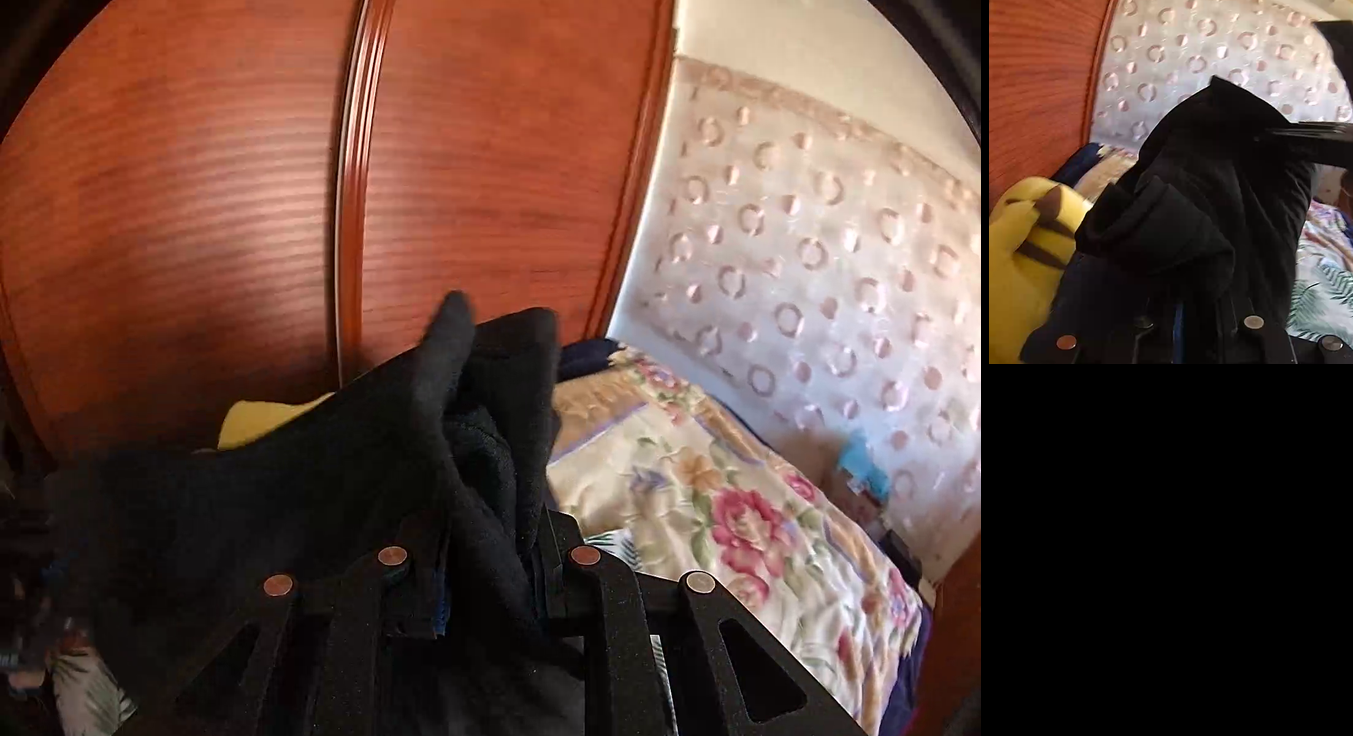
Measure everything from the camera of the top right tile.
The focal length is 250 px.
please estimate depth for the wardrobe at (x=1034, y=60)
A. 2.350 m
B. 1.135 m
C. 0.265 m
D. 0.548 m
D

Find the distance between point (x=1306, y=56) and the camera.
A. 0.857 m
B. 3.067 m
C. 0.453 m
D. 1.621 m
D

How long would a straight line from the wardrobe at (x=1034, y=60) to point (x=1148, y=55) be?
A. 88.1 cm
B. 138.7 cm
B

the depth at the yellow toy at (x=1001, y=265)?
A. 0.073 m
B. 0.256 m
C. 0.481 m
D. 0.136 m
B

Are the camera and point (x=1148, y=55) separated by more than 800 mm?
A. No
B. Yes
B

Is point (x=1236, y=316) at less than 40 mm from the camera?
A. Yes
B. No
B

